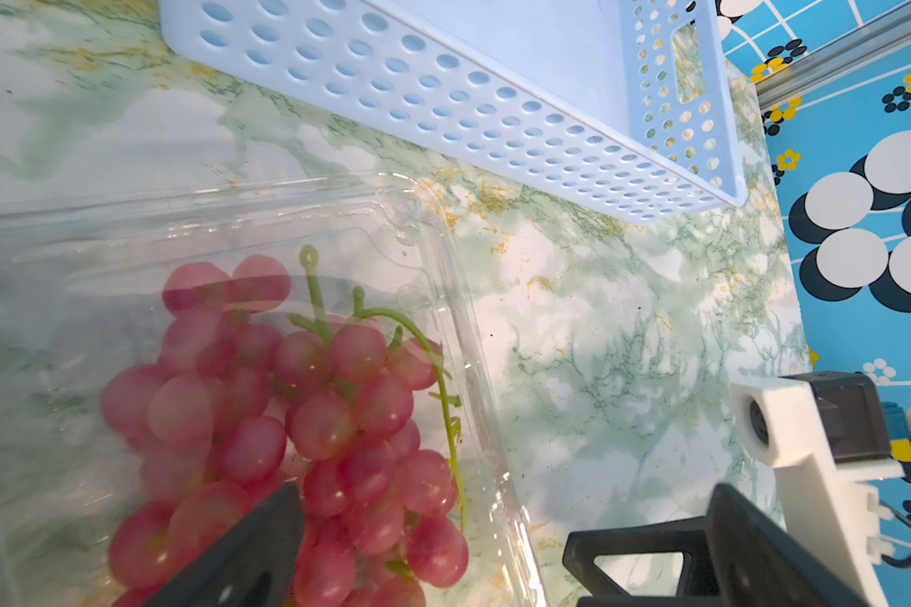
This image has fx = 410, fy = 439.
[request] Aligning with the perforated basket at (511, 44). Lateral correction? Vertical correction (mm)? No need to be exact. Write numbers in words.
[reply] eleven millimetres right and ninety millimetres up
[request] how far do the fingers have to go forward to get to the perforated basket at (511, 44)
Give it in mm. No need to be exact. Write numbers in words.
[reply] two hundred seventy millimetres
